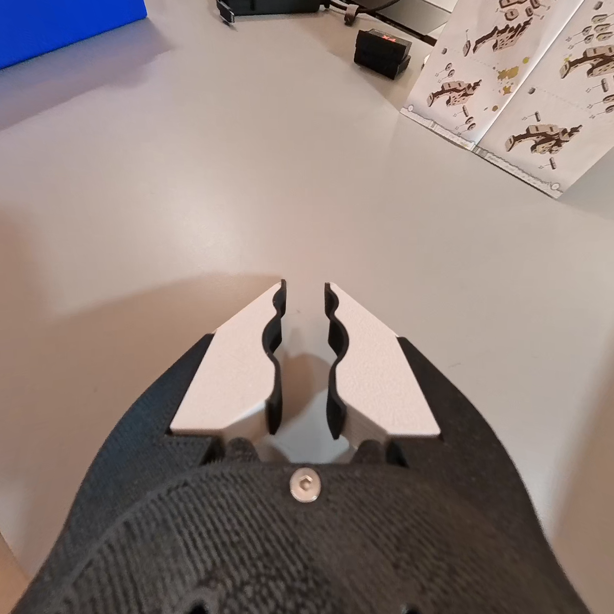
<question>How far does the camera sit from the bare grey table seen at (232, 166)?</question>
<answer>Estimated at 22.5 cm.</answer>
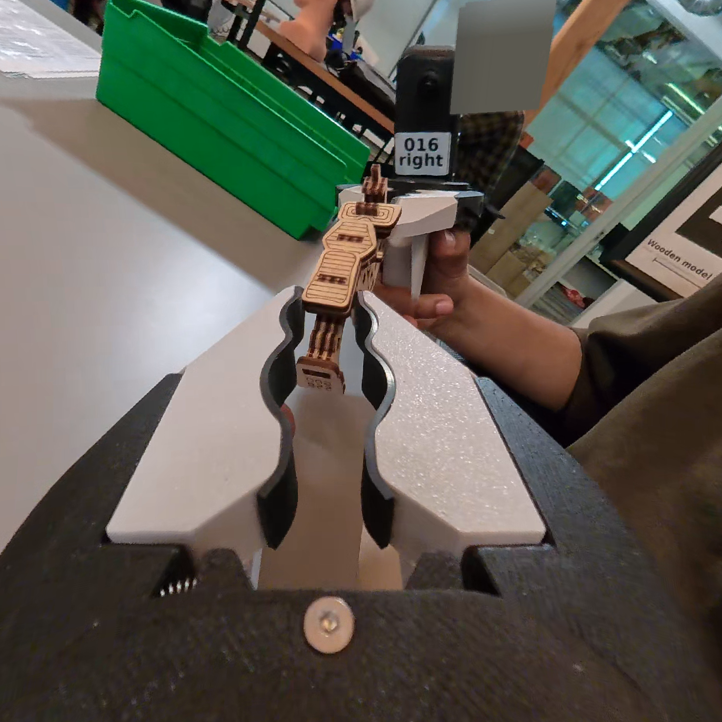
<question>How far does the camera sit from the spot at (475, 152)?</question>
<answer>Estimated at 173.6 cm.</answer>
